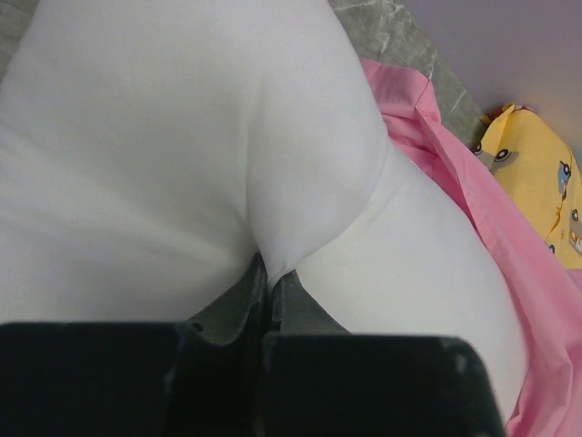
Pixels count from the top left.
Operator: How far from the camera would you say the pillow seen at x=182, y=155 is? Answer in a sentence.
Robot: The pillow seen at x=182, y=155 lies at roughly 0.145 meters from the camera.
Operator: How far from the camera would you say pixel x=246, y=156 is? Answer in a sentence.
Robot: Pixel x=246, y=156 lies at roughly 0.144 meters from the camera.
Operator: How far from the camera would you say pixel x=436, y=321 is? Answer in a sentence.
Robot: Pixel x=436, y=321 lies at roughly 0.190 meters from the camera.
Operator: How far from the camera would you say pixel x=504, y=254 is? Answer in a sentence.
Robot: Pixel x=504, y=254 lies at roughly 0.253 meters from the camera.
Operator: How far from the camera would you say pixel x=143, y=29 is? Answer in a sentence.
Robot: Pixel x=143, y=29 lies at roughly 0.135 meters from the camera.
